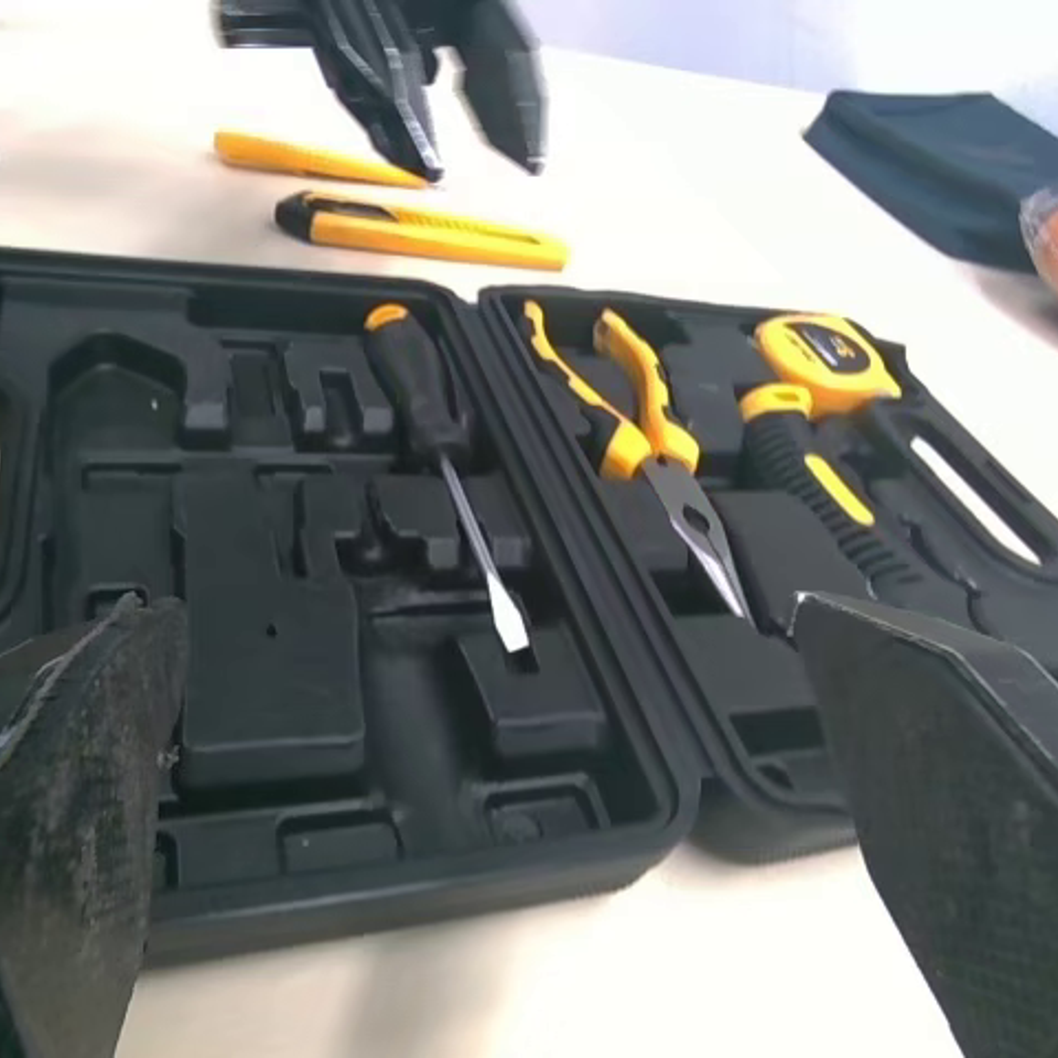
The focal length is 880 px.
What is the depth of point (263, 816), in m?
0.182
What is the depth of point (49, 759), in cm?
6.4
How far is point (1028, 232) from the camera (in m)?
0.522
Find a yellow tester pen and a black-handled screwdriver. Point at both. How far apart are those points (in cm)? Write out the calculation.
Yellow tester pen: at (318, 219), depth ≈ 39.0 cm
Black-handled screwdriver: at (406, 364), depth ≈ 28.9 cm
Offset across the image ≈ 9.4 cm
Depth offset = 39.0 - 28.9 = 10.1 cm
Total distance = √(offset across the image² + depth offset²) = √(9.4² + 10.1²) = 13.8 cm
